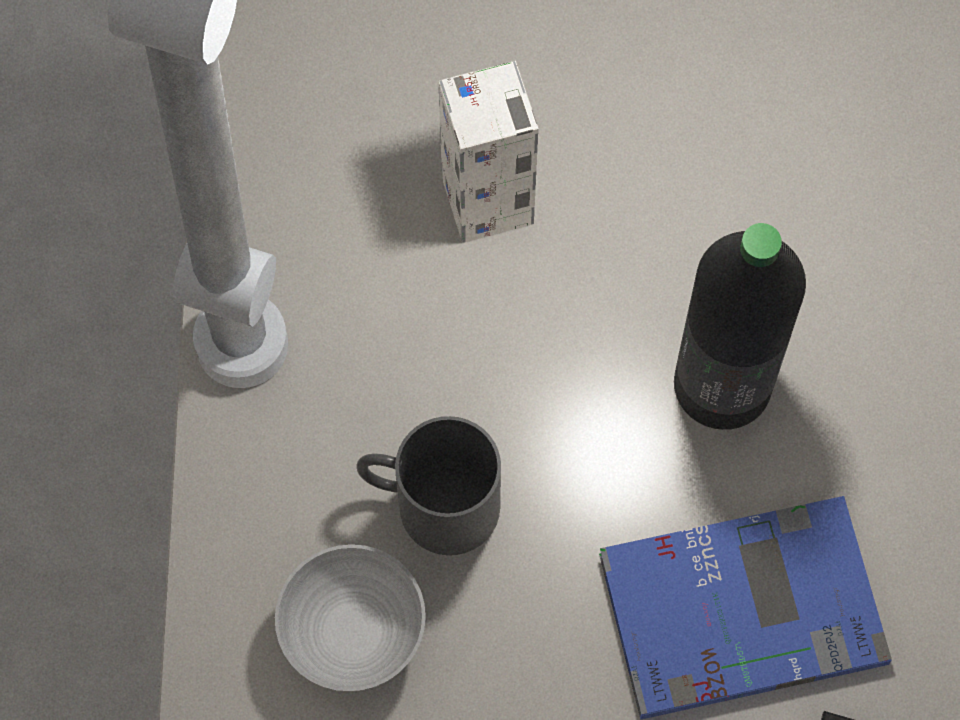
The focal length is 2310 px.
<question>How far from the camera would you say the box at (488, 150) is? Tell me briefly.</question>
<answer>I'd estimate 1.95 meters.</answer>
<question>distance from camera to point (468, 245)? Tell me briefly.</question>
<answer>Roughly 2.11 meters from the viewpoint.</answer>
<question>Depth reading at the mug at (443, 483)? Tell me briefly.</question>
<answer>Its depth is about 2.03 meters.</answer>
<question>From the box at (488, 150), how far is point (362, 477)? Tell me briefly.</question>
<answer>It comes to 0.30 meters.</answer>
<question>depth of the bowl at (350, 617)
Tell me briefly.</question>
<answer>Looks like 1.98 meters.</answer>
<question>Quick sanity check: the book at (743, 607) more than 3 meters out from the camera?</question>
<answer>No.</answer>
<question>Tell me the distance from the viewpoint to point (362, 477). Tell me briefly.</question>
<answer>1.98 meters.</answer>
